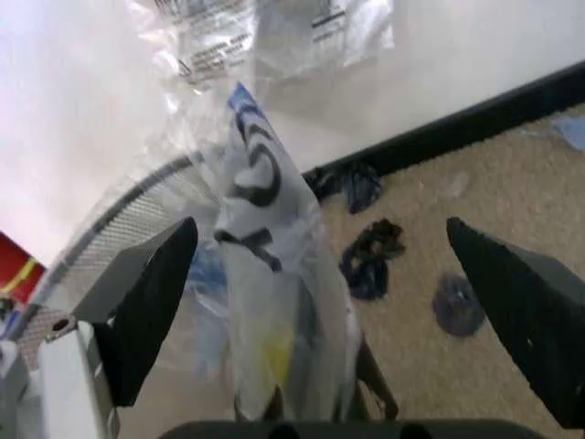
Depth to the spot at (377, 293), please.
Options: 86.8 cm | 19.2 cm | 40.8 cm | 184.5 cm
40.8 cm

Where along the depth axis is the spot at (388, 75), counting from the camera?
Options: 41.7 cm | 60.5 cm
41.7 cm

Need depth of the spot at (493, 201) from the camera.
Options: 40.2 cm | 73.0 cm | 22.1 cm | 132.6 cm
40.2 cm

